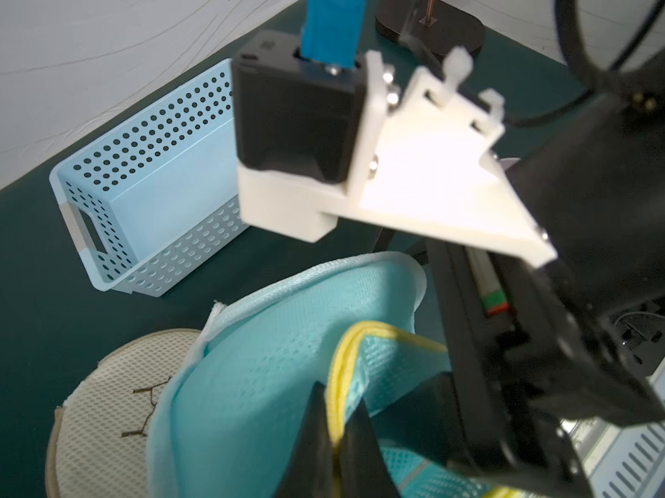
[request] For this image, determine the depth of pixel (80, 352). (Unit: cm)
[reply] 36.6
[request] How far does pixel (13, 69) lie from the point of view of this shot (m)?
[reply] 0.417
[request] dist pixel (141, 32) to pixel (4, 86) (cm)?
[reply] 21.4
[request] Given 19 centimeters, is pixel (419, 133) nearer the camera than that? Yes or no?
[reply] yes
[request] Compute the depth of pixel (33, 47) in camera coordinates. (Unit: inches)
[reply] 16.4
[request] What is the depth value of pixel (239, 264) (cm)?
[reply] 38.6
